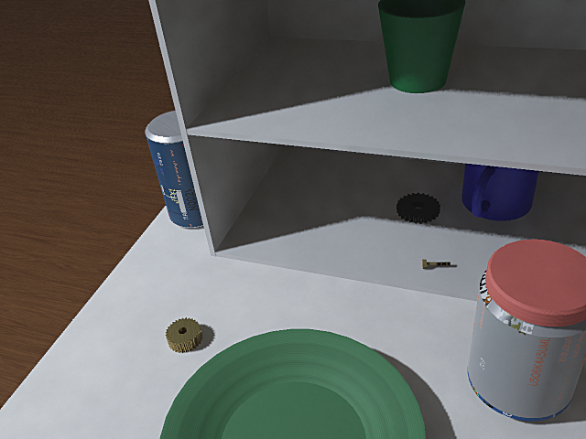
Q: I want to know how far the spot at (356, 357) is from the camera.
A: It's roughly 0.492 meters from the lens.
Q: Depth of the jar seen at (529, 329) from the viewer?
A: Roughly 0.389 meters from the viewpoint.
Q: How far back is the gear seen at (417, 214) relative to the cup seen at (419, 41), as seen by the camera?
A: My estimate is 0.128 meters.
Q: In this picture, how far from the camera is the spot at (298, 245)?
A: Looks like 0.629 meters.
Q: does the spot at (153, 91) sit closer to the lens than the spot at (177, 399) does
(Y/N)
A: N
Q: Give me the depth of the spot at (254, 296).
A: Depth: 0.583 meters.
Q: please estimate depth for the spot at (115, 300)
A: It's 0.598 meters away.
